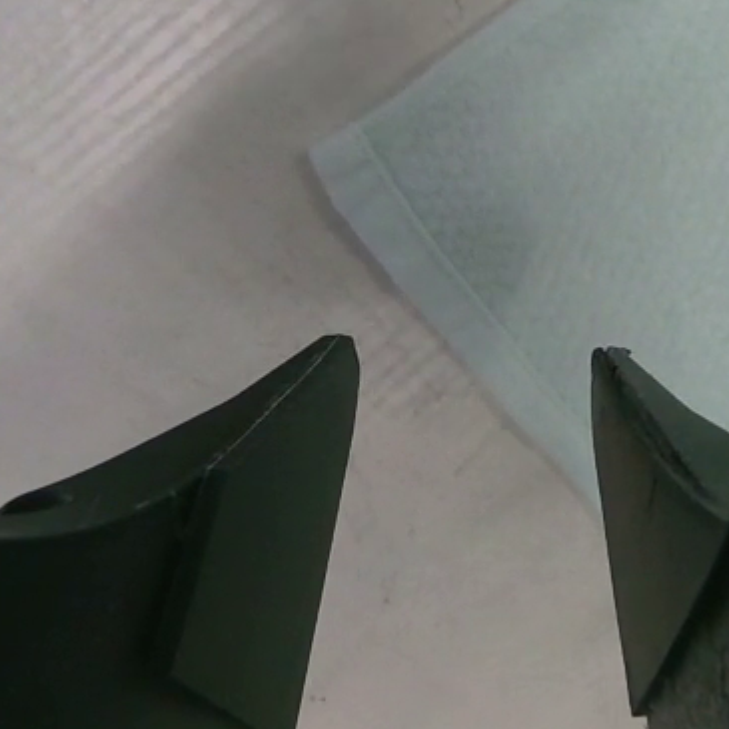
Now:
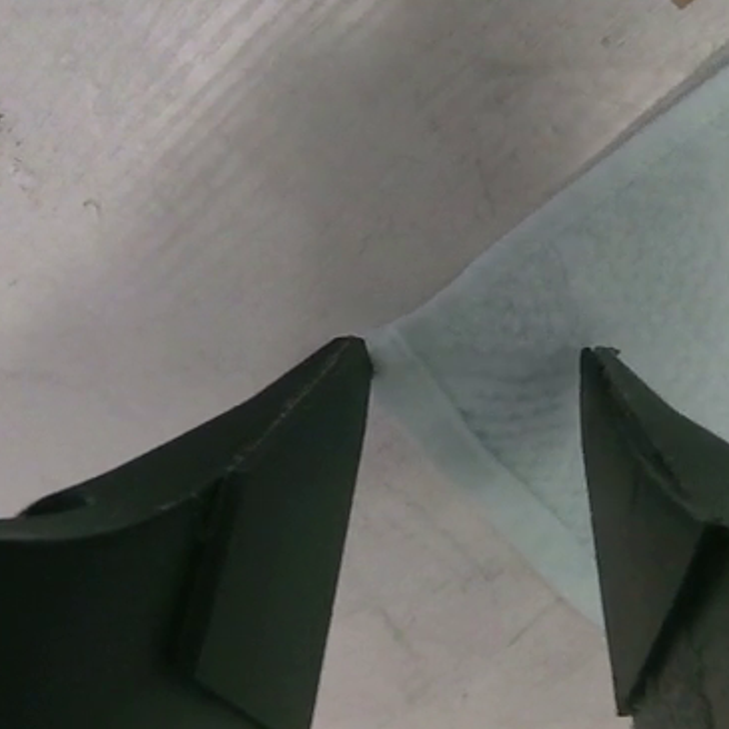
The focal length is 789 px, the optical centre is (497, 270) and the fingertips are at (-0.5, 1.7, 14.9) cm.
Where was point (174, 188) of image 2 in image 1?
out of view
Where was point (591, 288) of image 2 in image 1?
[540, 94]
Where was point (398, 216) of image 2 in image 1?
[374, 15]
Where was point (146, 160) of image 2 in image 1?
out of view
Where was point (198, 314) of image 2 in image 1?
[179, 105]
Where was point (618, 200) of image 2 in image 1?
[566, 12]
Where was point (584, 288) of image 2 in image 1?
[534, 94]
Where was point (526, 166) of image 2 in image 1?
out of view
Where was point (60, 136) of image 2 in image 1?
out of view
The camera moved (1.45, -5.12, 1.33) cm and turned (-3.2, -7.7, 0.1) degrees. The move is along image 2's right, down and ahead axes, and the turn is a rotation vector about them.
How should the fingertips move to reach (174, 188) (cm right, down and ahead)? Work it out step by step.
In image 1: out of view, so can't triangulate
Depth by eye ≈ 14.1 cm
Right of the camera = (x - centre x) * depth / focal length = (174 - 497) * 14.1 / 789 = -5.8 cm
Down from the camera = (y - centre y) * depth / focal length = (188 - 270) * 14.1 / 789 = -1.5 cm
From the fingertips = (right, down, depth) - fingertips = (-5.8, -1.5, 14.1) - (-0.5, 1.7, 14.9) = (-5.3, -3.2, -0.8) cm
Would the fingertips close on that exact spot? no
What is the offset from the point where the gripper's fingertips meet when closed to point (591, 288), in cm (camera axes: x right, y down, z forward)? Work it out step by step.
In image 1: (540, 94)
Lens distortion: small
Without the rotation = (540, 94) rotated by (3.2, 7.7, -0.1) degrees = (649, 44)
Shift in y = 44 - 288 = -244 px
Pixels from centre = 44 - 270 = -226 px
Depth = (focal length * move down - pixels from centre * move ahead) / shift = (789 * (-5.12) - (-226) * 1.33) / (-244) = (-4039.68 - (-300.58)) / (-244) = -3739.1 / (-244) = 15.3 cm
Right of the camera = (x - centre x) * depth / focal length = (591 - 497) * 15.3 / 789 = 1.8 cm
Down from the camera = (y - centre y) * depth / focal length = (288 - 270) * 15.3 / 789 = 0.3 cm
From the fingertips = (right, down, depth) - fingertips = (1.8, 0.3, 15.3) - (-0.5, 1.7, 14.9) = (2.3, -1.4, 0.4) cm
Would the fingertips close on that exact spot? maybe
